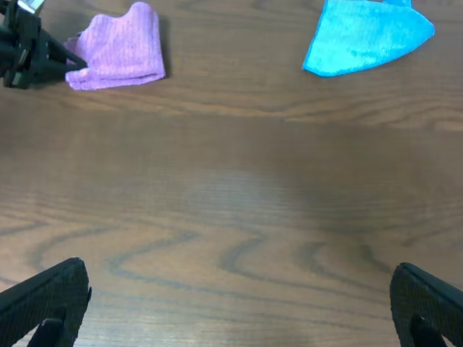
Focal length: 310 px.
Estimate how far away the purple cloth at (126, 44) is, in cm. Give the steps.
Actual size ≈ 13.8 cm
Opposite edges: (71, 51), (159, 41)
Size in the image = sqrt((159 - 71)^2 + (51 - 41)^2) = 89 px
Depth = focal length * actual size / size in the image = 310 * 13.8 / 89 = 48.1 cm
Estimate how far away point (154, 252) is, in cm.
38.3
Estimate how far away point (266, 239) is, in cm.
39.0
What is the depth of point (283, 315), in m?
0.354
